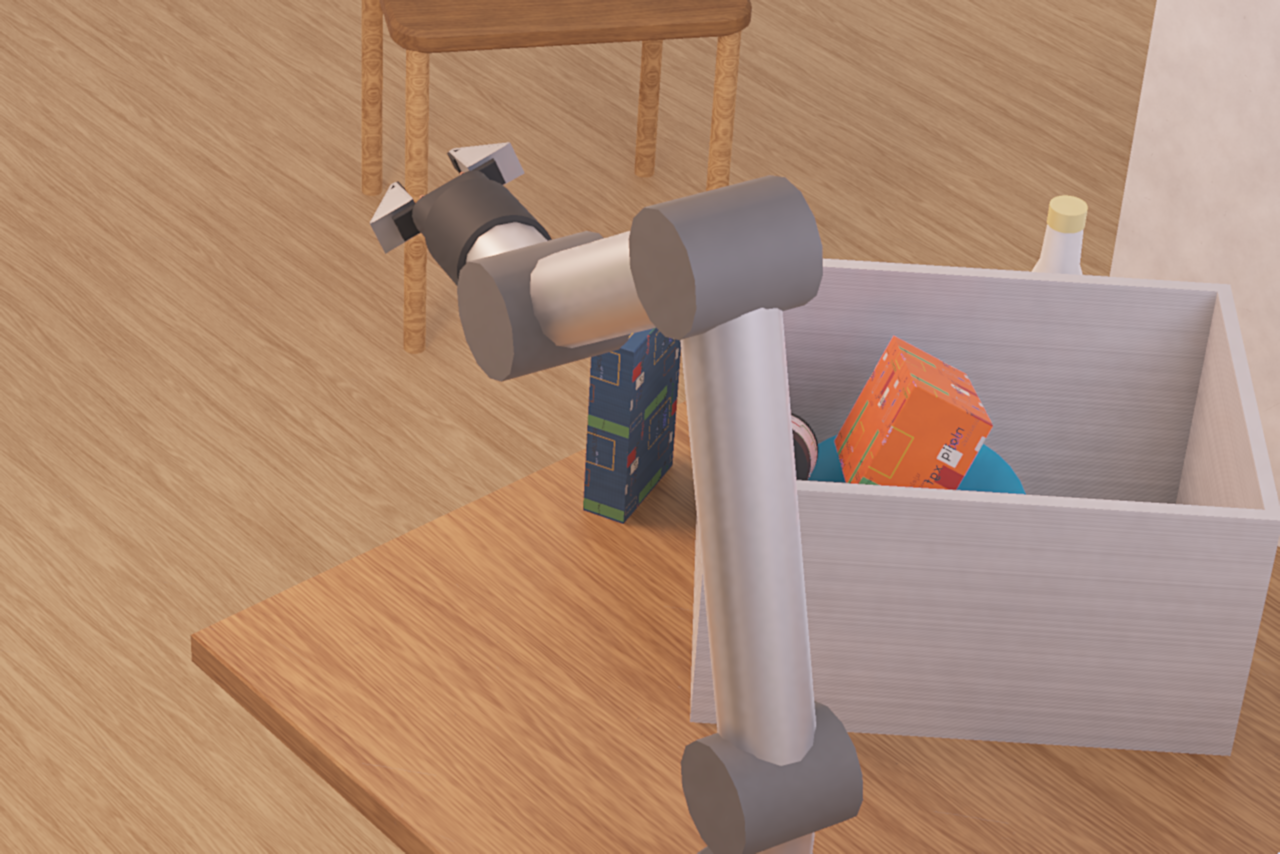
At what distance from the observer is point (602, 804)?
217.4 centimetres

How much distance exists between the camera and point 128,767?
3203 mm

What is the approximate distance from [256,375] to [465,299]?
176.1cm

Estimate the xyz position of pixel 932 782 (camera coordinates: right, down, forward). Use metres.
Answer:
(0.212, 0.258, 2.212)

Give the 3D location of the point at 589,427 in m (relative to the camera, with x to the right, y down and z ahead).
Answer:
(-0.040, 0.000, 2.400)

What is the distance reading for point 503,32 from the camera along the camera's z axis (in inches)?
141.47

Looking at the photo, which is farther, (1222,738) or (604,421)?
(604,421)

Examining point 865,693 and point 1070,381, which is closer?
point 865,693

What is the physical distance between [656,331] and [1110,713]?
458mm

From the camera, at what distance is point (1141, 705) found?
87.67 inches

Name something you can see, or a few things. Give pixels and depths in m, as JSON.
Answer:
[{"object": "box", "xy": [630, 423], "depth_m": 2.381}]

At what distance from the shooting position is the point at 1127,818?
2192 millimetres

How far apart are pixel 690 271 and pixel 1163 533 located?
1.595ft

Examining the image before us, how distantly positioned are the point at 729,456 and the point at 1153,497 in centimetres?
68.7

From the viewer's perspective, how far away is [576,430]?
12.238 feet

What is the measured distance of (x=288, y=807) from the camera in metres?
3.166

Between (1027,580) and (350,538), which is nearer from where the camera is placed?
(1027,580)

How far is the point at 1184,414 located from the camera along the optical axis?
2426mm
